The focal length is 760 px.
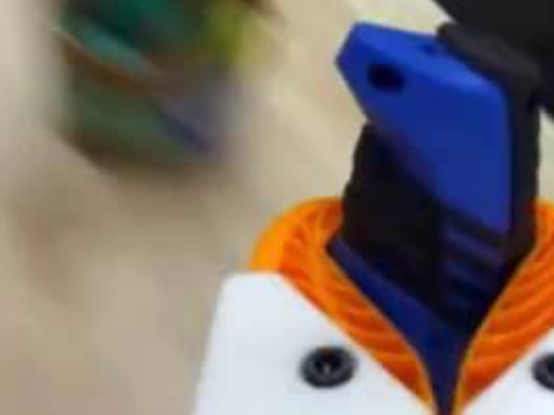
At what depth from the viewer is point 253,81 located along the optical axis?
1.931 ft

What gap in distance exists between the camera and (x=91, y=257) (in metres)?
0.459

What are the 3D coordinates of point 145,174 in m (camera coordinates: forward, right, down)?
(0.507, -0.081, -0.022)

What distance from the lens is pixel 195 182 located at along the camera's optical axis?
1.673 ft

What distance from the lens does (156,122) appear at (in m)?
0.489

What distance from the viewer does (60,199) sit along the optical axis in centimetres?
48.1

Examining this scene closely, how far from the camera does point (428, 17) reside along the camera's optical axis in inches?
27.63

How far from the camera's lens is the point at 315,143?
55.8cm

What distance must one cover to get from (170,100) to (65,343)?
150 millimetres

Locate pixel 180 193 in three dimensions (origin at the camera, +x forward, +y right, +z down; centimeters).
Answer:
(50.2, -5.9, -1.0)

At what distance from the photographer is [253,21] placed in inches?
19.36

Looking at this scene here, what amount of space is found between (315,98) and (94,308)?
242 mm

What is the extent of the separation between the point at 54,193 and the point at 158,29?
0.389 feet

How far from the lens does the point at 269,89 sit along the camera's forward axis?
0.585 m

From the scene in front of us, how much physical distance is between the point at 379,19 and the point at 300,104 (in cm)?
15.4

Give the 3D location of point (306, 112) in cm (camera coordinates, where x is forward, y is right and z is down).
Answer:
(57.7, 2.3, -7.2)

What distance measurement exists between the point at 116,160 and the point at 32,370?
0.152 meters
